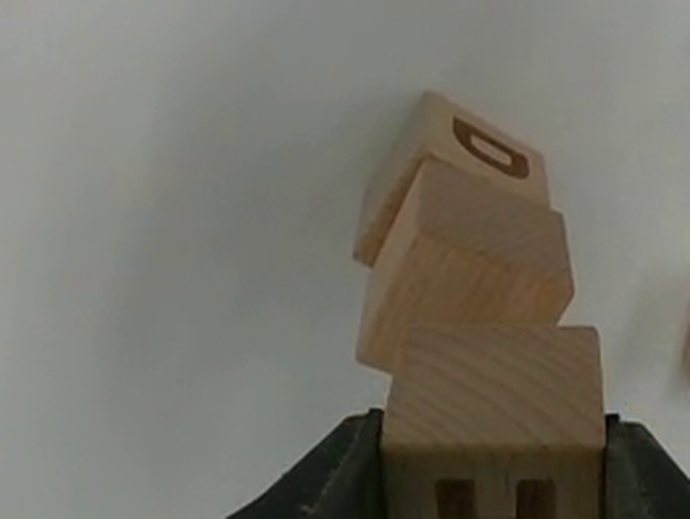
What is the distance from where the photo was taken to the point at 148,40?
223mm

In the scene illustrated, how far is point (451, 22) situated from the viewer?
212 mm

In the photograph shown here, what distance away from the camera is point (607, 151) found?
22.2cm

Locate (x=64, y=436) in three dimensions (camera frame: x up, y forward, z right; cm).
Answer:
(-4.5, 27.7, -7.0)

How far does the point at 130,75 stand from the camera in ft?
0.74

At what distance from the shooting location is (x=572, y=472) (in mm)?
129

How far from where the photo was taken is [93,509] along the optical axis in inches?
11.39

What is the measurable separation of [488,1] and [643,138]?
45 mm

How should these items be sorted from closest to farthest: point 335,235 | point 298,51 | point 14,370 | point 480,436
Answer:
point 480,436 < point 298,51 < point 335,235 < point 14,370

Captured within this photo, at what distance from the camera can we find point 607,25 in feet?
0.68

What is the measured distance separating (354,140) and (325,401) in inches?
2.80

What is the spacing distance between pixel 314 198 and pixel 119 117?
0.143 feet

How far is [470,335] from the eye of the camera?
0.15 metres

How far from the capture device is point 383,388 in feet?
0.85

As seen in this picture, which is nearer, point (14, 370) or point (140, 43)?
point (140, 43)

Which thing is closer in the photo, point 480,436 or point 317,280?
point 480,436

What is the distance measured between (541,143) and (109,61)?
0.299 feet

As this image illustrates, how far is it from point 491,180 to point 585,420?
75mm

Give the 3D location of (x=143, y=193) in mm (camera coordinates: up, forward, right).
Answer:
(14, 240, -43)

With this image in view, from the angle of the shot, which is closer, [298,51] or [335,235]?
[298,51]

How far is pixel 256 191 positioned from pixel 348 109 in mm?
29

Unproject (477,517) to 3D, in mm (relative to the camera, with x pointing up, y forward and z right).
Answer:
(-34, 135, 18)

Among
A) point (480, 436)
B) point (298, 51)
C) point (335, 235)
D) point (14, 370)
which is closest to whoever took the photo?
point (480, 436)
